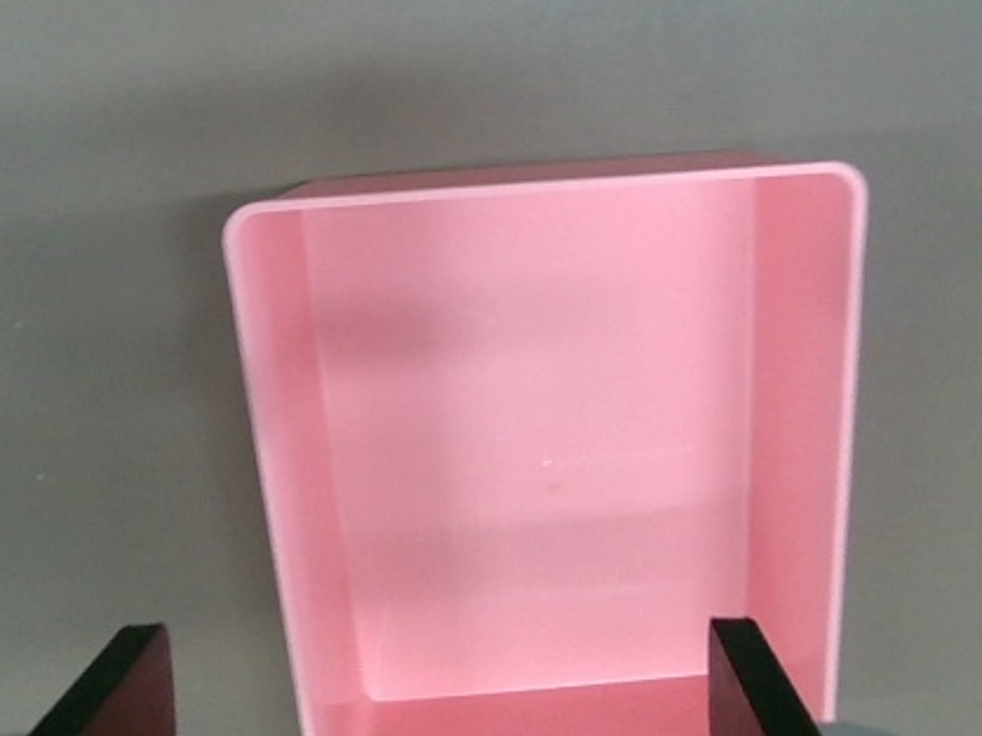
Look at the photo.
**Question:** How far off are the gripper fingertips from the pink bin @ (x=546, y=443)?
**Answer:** Roughly 312 mm.

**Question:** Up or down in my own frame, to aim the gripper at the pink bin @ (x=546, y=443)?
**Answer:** Down.

